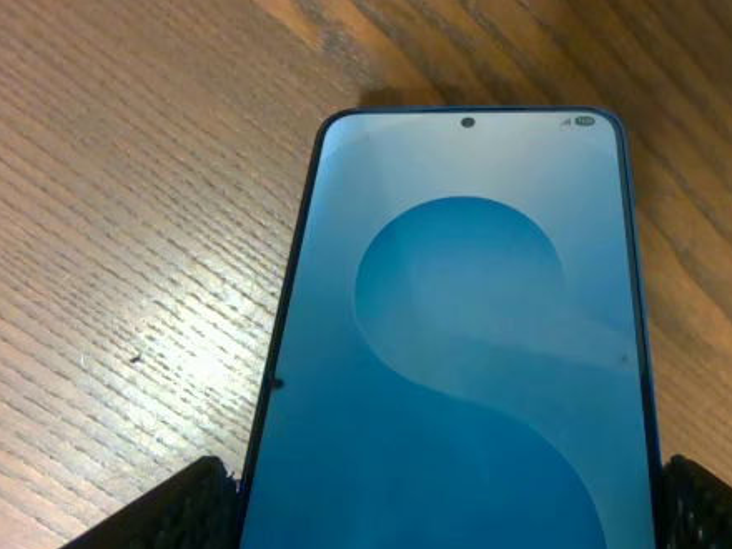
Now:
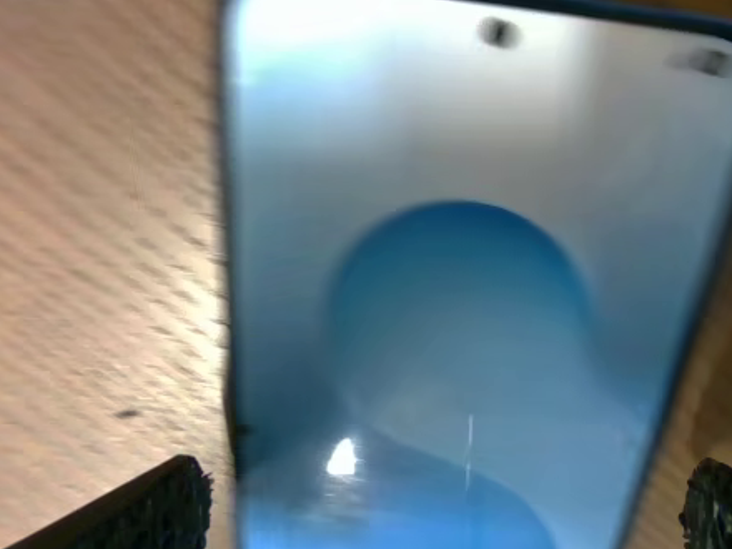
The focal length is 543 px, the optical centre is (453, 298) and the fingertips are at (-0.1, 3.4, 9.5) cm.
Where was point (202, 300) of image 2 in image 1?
[203, 280]
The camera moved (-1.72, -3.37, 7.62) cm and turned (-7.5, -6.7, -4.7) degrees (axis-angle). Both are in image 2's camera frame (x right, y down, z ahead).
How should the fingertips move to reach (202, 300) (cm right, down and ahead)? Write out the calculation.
Same point in image 1: (203, 280)
Lens distortion: small
Corrected for the turn = (203, 280) rotated by (7.5, 6.7, 4.7) degrees = (278, 193)
Disparity in y = 193 - 300 = -107 px
Pixels from centre = 193 - 298 = -105 px
Depth = (focal length * move down - pixels from centre * move ahead) / disparity = (543 * (-3.37) - (-105) * 7.62) / (-107) = (-1829.91 - (-800.1)) / (-107) = -1029.81 / (-107) = 9.6 cm
Right of the camera = (x - centre x) * depth / focal length = (202 - 453) * 9.6 / 543 = -4.4 cm
Down from the camera = (y - centre y) * depth / focal length = (300 - 298) * 9.6 / 543 = 0.0 cm
From the fingertips = (right, down, depth) - fingertips = (-4.4, 0.0, 9.6) - (-0.1, 3.4, 9.5) = (-4.3, -3.4, 0.1) cm
Between the fingers? no
